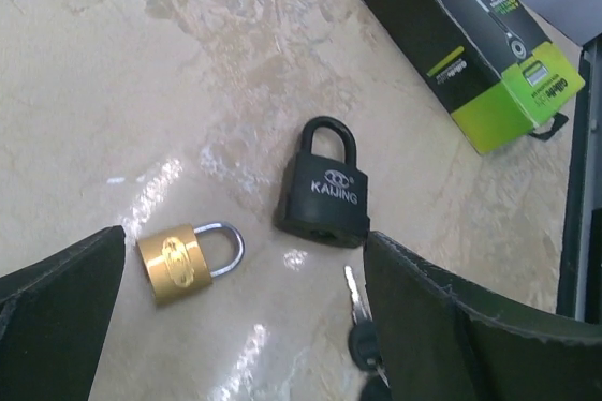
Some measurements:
If this image were projected onto a see-through screen, is the brass padlock at pixel (x=178, y=272) on the right or left for viewers behind the screen?
Right

Which direction, right or left, in the image should the brass padlock at pixel (x=178, y=272) be carried to place it onto the key at pixel (x=362, y=340)?
Right

Seen from the camera, to align the gripper with the key at pixel (x=362, y=340), should I move the gripper right or left?
Right

For a loop over y counting up from 0 in top-left-origin pixel coordinates, which is reached first, the key at pixel (x=362, y=340) or the black padlock at pixel (x=324, y=195)?
The black padlock

